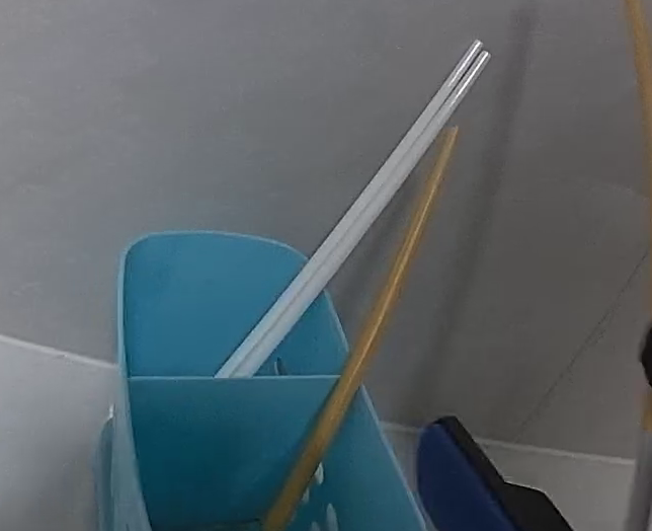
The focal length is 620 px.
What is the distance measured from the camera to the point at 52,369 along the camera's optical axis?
0.32m

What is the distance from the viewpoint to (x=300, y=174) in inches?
9.33

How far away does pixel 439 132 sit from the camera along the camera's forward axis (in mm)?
226

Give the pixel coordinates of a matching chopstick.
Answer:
(369, 346)

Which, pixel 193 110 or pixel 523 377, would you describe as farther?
pixel 523 377

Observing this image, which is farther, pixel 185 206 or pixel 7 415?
pixel 7 415

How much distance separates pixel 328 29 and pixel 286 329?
10.7cm

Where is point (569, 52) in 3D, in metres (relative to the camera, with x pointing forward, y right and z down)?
(0.207, 0.092, -0.075)

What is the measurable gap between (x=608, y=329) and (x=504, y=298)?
6.6 cm

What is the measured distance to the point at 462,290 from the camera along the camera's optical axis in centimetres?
27.3

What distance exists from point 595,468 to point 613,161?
22.8cm

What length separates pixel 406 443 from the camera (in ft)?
1.12

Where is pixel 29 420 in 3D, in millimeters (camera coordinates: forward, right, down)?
(289, -150, 81)

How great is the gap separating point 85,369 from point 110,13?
20.5 cm

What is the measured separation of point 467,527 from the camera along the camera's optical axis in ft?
0.31

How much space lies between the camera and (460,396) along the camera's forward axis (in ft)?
1.04

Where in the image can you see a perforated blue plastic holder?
[232, 472]

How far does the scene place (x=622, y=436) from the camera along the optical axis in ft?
1.13

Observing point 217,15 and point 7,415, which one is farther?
point 7,415
